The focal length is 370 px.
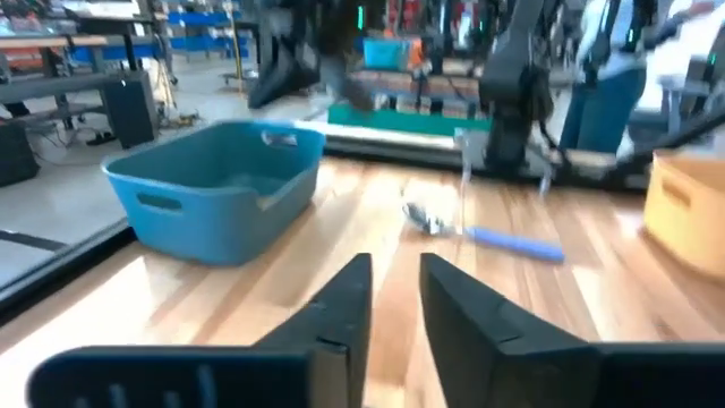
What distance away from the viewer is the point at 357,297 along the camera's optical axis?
0.075 m

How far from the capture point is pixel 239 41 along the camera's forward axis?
205.36 inches

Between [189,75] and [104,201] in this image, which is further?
[189,75]

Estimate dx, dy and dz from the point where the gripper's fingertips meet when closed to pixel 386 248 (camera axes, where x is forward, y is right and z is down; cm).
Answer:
(25.4, 1.1, 2.2)

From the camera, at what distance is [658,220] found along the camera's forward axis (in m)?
0.378

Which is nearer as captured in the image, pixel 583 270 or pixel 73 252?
pixel 73 252

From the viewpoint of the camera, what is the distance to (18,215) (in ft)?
6.817

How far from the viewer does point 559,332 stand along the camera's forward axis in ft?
0.203

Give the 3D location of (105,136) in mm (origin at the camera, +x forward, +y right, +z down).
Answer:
(3210, -2289, -623)

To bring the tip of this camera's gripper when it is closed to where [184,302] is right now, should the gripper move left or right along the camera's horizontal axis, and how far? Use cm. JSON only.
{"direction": "left", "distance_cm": 15.0}

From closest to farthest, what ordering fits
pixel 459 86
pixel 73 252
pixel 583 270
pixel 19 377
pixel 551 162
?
pixel 19 377
pixel 73 252
pixel 583 270
pixel 551 162
pixel 459 86

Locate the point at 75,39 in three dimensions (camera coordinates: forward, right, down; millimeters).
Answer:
(2879, -2298, -1333)

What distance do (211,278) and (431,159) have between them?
0.367m

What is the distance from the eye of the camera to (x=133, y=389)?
35 millimetres

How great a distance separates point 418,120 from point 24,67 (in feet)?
11.299

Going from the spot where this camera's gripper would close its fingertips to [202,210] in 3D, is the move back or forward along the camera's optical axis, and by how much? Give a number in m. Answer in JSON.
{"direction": "forward", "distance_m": 0.172}

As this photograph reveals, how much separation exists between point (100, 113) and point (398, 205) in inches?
152.06

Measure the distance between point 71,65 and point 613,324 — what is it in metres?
4.108

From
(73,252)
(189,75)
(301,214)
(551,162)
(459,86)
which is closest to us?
(73,252)

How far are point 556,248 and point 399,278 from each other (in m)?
0.168

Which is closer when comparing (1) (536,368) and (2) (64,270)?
(1) (536,368)

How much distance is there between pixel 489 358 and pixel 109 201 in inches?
108.63

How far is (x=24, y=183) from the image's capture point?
244.4 centimetres

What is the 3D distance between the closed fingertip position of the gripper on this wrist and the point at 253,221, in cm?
21.4

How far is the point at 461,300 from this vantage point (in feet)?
0.242

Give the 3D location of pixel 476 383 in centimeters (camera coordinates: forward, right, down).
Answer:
(6.6, 2.0, 3.2)

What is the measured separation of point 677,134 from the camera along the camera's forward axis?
18.17 inches
